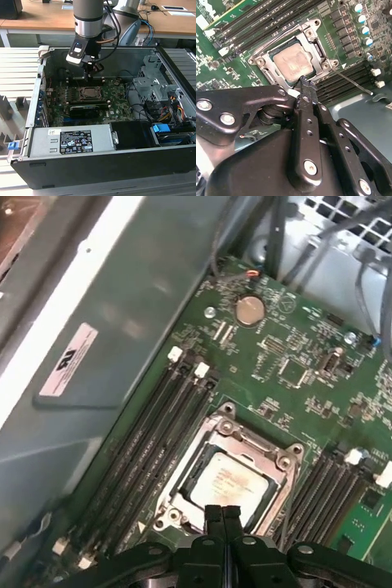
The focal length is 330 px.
Which of the point at (55, 333) and the point at (130, 500) is at the greater distance from the camera? Answer in a sentence. -> The point at (130, 500), it's more distant.
Which of the point at (281, 422) and the point at (190, 265) is at the greater distance from the camera? Answer in a sentence. -> The point at (281, 422), it's more distant.
Which of the point at (66, 254) and the point at (362, 372) is at the greater distance from the camera? Answer in a sentence. -> The point at (362, 372), it's more distant.
How far away from the viewer does the green motherboard located at (310, 359) sit? Tell me briefly. -> 23 cm.
How far is the point at (338, 210) from me, looking through this camera? Tell me briefly. -> Looks like 22 cm.
how far away is the point at (190, 265) from the green motherboard located at (310, 359)
Tell me briefly. -> approx 10 cm
